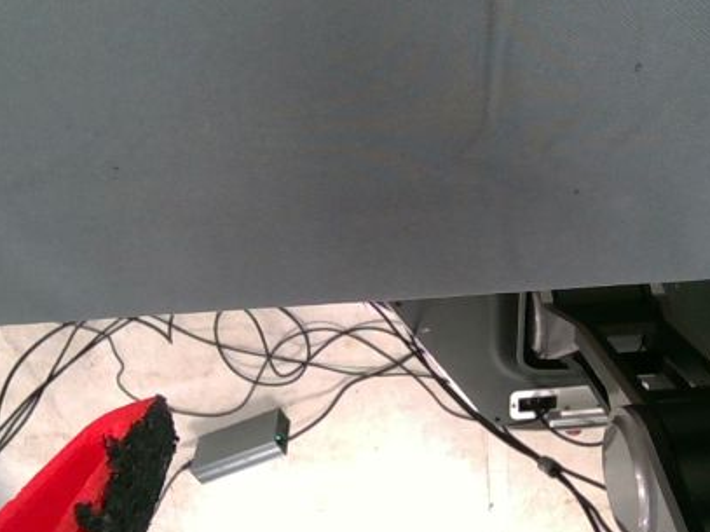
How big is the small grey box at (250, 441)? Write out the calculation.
Physical size ≈ 22.4 cm
Edges: (190, 463), (289, 428)
Apparent size = √((289 − 190)² + (463 − 428)²) = 105 px
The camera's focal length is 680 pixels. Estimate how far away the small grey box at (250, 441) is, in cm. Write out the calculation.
Depth = focal length × physical size / apparent size = 680 × 22.4 / 105 = 145.1 cm
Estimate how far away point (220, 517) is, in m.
1.61
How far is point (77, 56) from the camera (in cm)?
20.7
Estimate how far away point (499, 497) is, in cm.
160.5
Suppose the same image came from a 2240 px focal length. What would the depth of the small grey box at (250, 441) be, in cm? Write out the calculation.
Depth = focal length × physical size / apparent size = 2240 × 22.4 / 105 = 477.9 cm
